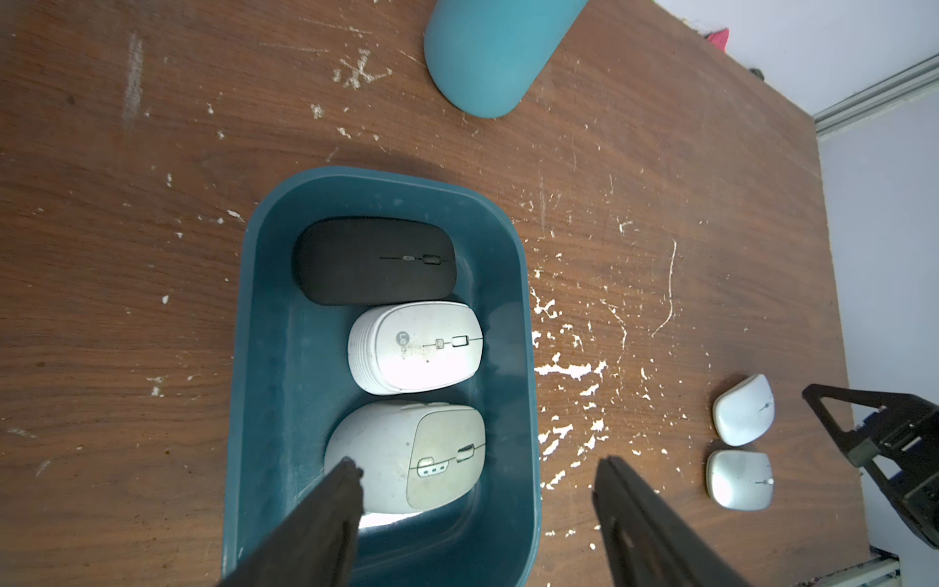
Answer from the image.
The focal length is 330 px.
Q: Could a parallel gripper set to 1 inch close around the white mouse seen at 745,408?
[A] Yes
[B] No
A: [B]
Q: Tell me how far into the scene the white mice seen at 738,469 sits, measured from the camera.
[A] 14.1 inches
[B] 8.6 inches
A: [A]
